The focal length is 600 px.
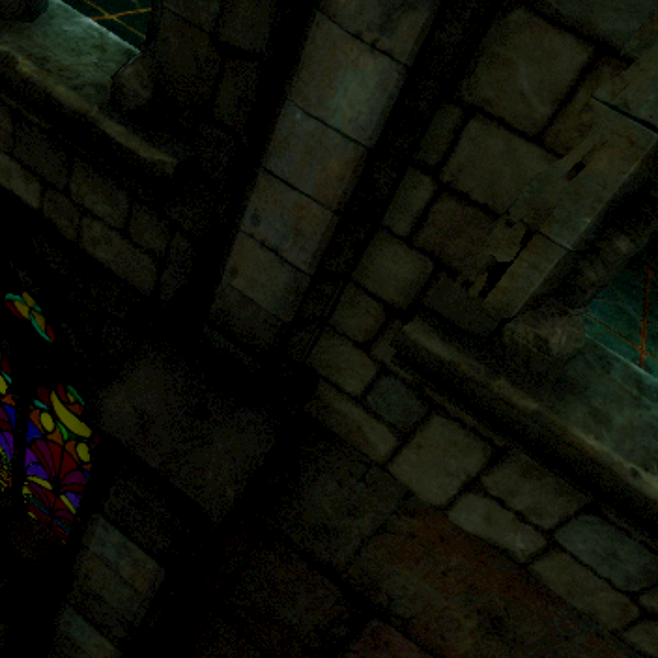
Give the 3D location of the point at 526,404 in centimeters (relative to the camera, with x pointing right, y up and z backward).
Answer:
(69, -25, -218)

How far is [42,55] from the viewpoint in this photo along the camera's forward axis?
98.9 inches

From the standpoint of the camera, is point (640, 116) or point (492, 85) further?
point (492, 85)

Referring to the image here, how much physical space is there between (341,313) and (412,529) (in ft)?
4.03

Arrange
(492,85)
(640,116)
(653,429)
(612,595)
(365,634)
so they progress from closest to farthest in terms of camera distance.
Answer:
1. (640,116)
2. (492,85)
3. (653,429)
4. (612,595)
5. (365,634)

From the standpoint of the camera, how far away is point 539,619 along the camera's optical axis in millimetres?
3009

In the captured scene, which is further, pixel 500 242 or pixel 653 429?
pixel 653 429

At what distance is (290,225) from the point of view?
2.25m

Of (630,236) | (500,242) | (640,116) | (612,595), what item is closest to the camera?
(640,116)

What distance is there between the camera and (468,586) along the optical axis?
3093 millimetres

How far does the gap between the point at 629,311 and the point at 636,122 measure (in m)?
3.60

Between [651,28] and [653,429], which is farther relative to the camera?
[653,429]

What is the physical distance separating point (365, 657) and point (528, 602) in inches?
43.1

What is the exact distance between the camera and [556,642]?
302 cm

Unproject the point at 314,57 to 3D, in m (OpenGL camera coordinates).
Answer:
(-0.05, 0.88, -1.85)

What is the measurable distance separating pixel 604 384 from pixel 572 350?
0.97ft

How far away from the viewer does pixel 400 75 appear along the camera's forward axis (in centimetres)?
177

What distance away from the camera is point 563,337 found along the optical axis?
219 cm

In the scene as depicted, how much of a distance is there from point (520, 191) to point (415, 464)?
4.63 ft

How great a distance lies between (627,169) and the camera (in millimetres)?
1770

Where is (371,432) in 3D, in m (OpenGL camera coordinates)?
(0.19, -0.47, -2.86)

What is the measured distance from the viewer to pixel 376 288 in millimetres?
2407

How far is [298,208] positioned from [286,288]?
1.23ft
